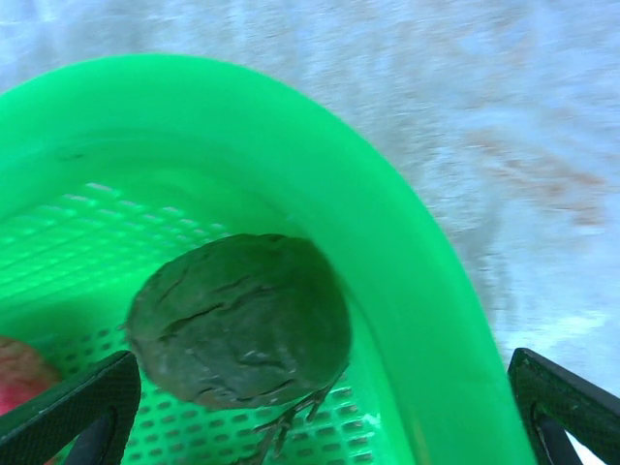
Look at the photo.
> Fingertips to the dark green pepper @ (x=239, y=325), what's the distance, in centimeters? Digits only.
3.0
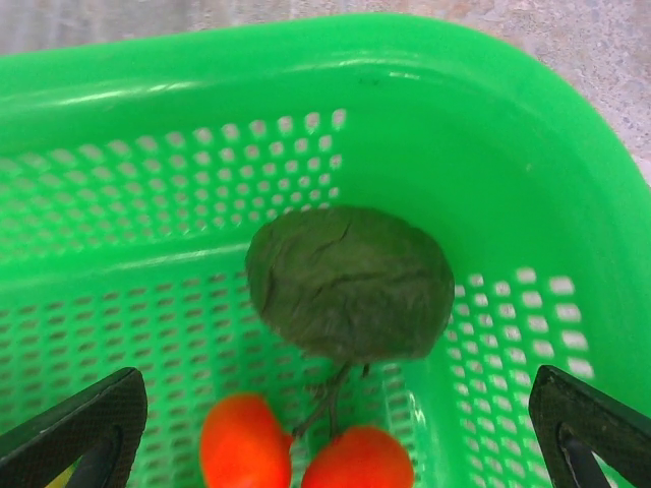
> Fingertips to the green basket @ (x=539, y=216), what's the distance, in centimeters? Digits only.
6.6
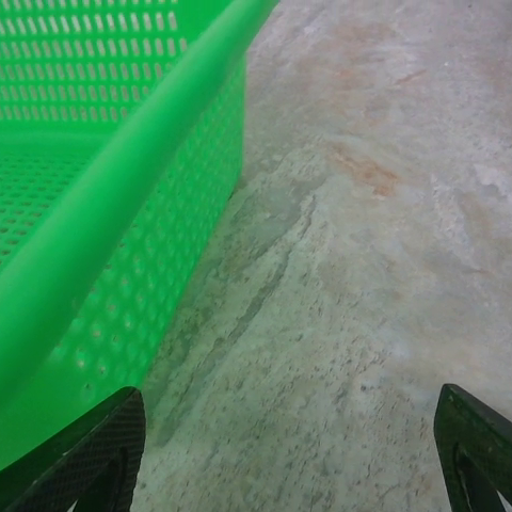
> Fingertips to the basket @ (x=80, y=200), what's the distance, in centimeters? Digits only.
6.2
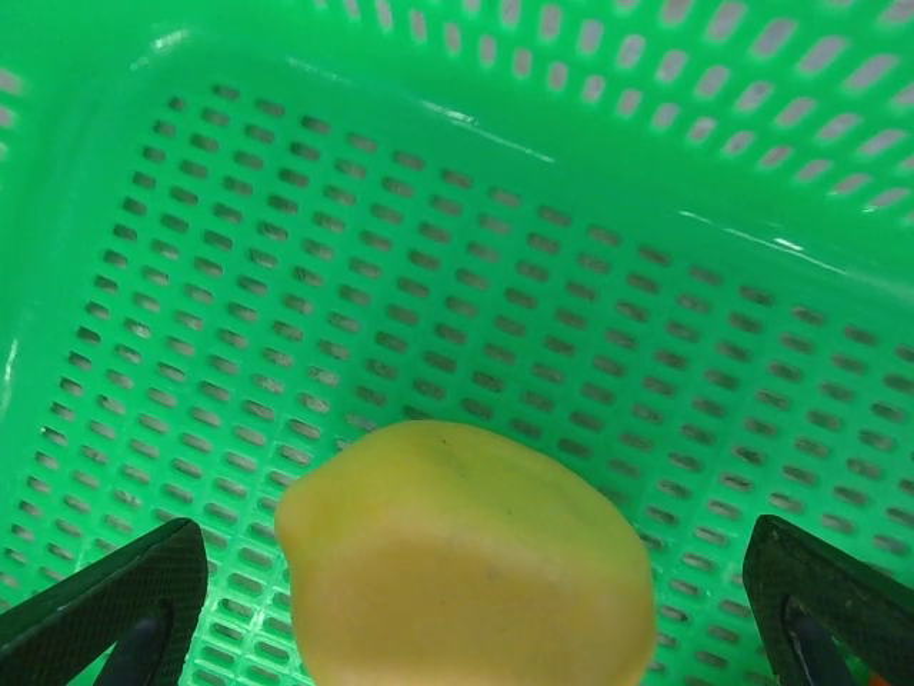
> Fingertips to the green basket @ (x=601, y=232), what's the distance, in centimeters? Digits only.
7.1
